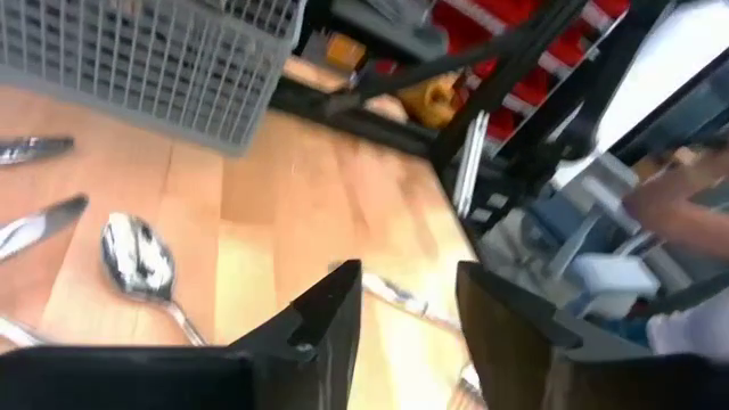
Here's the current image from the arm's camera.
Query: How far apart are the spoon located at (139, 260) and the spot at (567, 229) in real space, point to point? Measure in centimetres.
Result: Roughly 146.0 cm.
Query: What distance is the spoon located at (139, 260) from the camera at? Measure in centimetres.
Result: Depth: 23.5 cm.
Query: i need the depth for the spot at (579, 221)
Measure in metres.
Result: I'd say 1.454 m.
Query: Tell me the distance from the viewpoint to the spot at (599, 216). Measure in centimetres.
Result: It's about 134.9 cm away.
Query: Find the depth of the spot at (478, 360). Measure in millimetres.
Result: It's about 87 mm away.
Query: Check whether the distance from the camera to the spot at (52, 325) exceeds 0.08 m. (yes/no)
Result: Yes.
